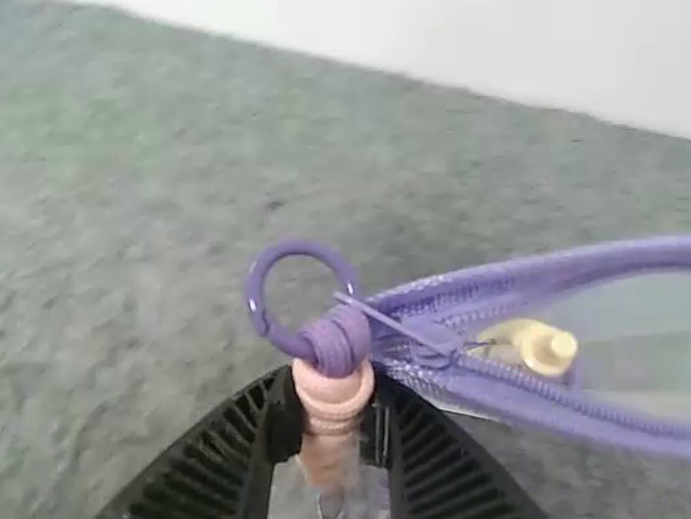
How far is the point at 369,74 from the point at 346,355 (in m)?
0.38

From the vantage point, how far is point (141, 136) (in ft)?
1.34

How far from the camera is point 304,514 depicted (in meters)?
0.26

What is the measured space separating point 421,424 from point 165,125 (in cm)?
35.6

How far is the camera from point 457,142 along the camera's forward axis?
0.41m

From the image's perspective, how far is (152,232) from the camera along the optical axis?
1.170 ft

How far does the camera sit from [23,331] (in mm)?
314

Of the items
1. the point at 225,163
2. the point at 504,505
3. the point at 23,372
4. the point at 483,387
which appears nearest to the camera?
the point at 504,505

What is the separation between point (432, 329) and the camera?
0.13m

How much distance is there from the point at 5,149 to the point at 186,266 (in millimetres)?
158

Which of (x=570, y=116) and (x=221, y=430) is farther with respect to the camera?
(x=570, y=116)

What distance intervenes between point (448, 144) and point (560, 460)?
22.4cm

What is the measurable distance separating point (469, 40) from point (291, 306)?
0.978 ft

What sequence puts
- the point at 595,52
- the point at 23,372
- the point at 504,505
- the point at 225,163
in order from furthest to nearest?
the point at 595,52
the point at 225,163
the point at 23,372
the point at 504,505

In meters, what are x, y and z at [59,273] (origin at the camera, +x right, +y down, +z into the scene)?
(-0.158, 0.008, 0.337)

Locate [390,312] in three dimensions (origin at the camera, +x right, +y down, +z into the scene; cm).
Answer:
(1.0, 1.2, 13.6)

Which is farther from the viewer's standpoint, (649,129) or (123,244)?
(649,129)

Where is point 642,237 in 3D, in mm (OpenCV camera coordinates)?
(185, -14, 363)

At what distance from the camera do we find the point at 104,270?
0.34 meters

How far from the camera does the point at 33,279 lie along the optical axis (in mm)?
334

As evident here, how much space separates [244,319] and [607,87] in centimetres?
36.0

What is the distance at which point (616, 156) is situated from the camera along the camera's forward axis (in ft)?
1.34

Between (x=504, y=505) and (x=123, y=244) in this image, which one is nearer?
(x=504, y=505)
